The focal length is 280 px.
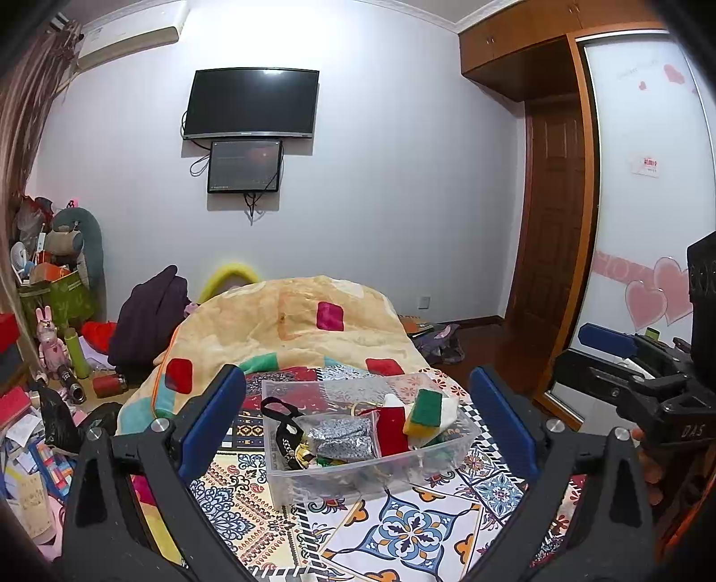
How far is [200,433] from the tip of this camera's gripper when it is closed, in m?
0.081

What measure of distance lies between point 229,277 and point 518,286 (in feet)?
7.186

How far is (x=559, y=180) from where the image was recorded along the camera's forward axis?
5.055ft

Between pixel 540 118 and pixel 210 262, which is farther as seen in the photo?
pixel 540 118

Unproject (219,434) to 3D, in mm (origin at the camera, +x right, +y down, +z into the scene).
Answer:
(-51, 54, 82)

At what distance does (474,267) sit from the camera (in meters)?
2.045

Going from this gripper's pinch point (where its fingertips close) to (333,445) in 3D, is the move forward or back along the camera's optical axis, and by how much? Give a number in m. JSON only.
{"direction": "forward", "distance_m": 0.122}

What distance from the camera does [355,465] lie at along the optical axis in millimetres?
232

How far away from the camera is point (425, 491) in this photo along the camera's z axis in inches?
10.52

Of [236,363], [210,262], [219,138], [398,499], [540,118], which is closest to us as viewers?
[398,499]

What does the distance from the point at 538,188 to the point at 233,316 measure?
7.422 ft

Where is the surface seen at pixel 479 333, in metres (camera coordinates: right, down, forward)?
(1.009, 0.368, 2.134)

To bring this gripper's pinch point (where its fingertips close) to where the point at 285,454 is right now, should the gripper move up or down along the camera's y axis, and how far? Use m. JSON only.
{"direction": "down", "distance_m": 0.154}

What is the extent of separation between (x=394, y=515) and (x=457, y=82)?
7.615ft

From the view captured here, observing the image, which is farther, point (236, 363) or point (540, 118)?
point (540, 118)

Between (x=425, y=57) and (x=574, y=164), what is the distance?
1315mm

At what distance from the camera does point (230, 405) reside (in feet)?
0.308

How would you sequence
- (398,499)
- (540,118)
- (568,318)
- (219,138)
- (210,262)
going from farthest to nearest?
(540,118) > (210,262) > (219,138) > (568,318) > (398,499)

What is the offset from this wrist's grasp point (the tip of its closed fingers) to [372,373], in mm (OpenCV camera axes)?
(34, 170, 517)

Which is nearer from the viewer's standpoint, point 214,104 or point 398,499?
point 398,499

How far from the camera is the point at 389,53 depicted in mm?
1328

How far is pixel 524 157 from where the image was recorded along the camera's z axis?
1839mm

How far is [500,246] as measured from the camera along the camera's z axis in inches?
82.02

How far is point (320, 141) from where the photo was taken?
140.6 cm

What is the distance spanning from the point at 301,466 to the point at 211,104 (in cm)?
160.7

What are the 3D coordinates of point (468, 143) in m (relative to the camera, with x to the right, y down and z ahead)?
(0.805, -1.074, 1.702)

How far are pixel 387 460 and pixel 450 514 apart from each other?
4.64 inches
